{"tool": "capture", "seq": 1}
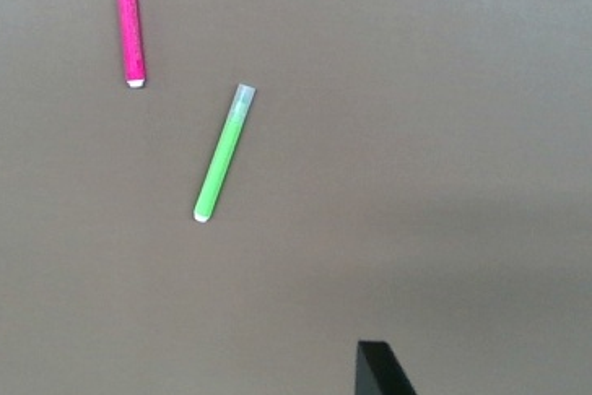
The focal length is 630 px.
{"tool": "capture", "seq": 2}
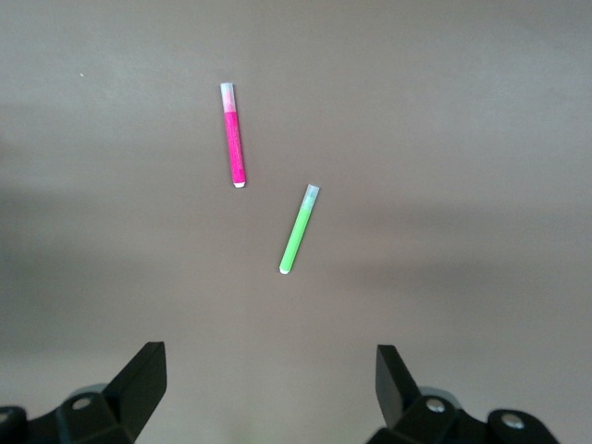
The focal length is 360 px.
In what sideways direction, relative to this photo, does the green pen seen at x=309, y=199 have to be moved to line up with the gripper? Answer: left
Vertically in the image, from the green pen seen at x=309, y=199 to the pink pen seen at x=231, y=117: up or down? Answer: up
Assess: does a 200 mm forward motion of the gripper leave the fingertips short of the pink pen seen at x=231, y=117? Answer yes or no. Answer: yes
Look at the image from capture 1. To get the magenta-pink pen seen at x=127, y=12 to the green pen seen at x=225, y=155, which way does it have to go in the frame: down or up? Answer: down
